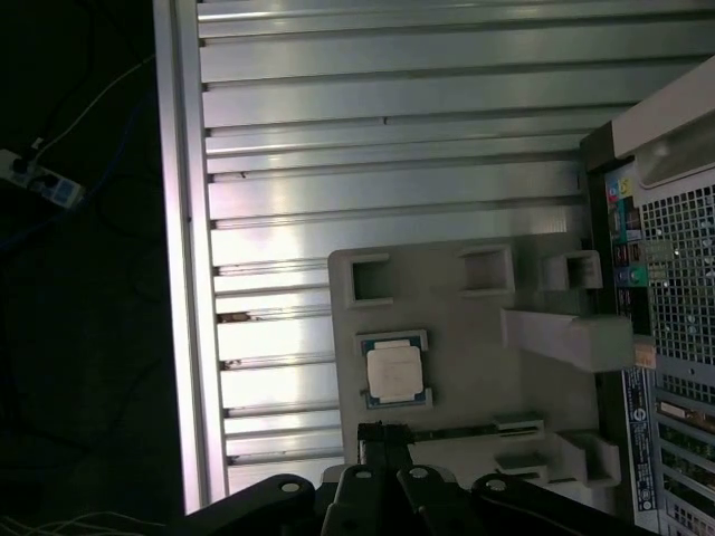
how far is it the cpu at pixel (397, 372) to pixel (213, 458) 16.8 cm.
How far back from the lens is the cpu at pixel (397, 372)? 35.1 cm.
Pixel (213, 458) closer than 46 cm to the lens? Yes.
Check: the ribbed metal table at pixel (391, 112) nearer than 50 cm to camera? Yes.
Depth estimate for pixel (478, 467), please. 36.5 cm.
